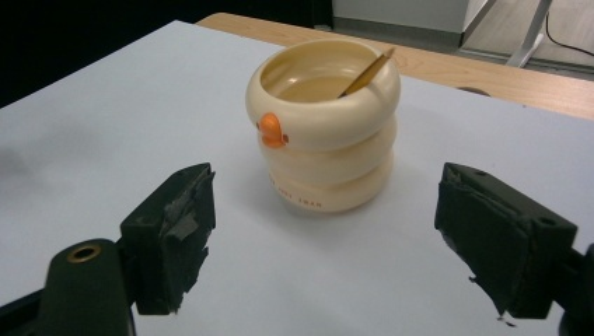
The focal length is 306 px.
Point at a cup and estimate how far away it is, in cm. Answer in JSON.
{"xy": [323, 133], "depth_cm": 17.4}
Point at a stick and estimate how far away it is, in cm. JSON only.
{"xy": [365, 73], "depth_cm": 18.9}
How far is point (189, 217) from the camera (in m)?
0.08
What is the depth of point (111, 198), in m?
0.29
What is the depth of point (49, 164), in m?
0.34
